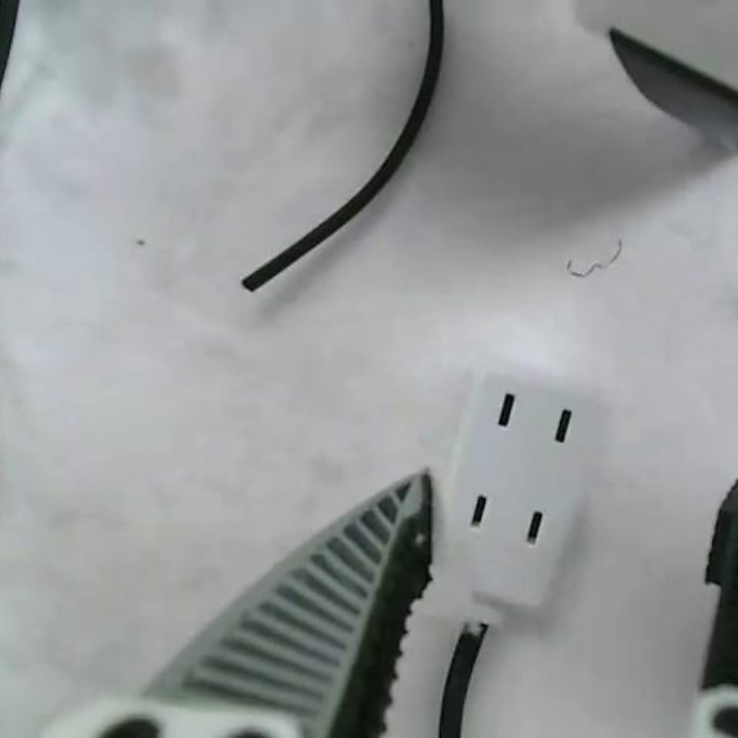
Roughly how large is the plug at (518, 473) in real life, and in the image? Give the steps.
Real size ~ 5.5 cm
Opposite edges: (484, 607), (541, 386)
Size in pixels = sqrt((541 - 484)**2 + (607 - 386)**2) = 228 px
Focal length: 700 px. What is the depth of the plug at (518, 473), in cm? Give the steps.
Depth = focal length * real size / size in pixels = 700 * 5.5 / 228 = 16.9 cm
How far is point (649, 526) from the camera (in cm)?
16.3
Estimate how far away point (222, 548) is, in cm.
17.1
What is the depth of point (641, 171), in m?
0.16
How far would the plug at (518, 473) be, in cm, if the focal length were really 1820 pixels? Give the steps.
Depth = focal length * real size / size in pixels = 1820 * 5.5 / 228 = 43.9 cm
